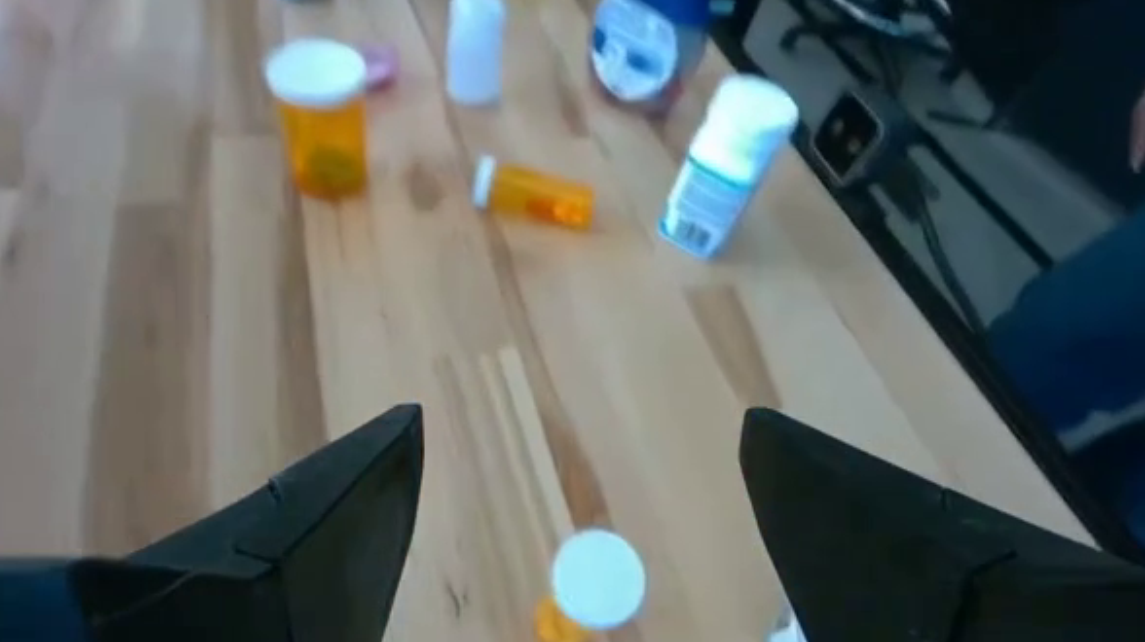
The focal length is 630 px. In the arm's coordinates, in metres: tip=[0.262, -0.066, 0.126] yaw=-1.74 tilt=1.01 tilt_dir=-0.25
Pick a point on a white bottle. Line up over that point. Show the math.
White bottle: at (742, 135)
Where the gripper would land: (510, 635)
Gap right in the picture ≈ 0.093 m
Gap up in the picture ≈ 0.194 m
Picture right, in the arm's axes = (cos(yaw), sin(yaw)) = (cos(-1.74), sin(-1.74)) = (-0.168, -0.986)
Picture up, in the arm's axes = (-sin(yaw), cos(yaw)) = (0.986, -0.168)
Move = gap right × picture right + gap up × picture up = 0.093 × (-0.168, -0.986) + 0.194 × (0.986, -0.168) = (0.176, -0.124) m
Target = tip + move = (0.262, -0.066) + (0.176, -0.124) = (0.438, -0.190) m
Distance to move = √(0.176² + (-0.124)²) = 0.215 m
Already lined up (within 0.02 m)? 0.215 ≥ 0.02, so no
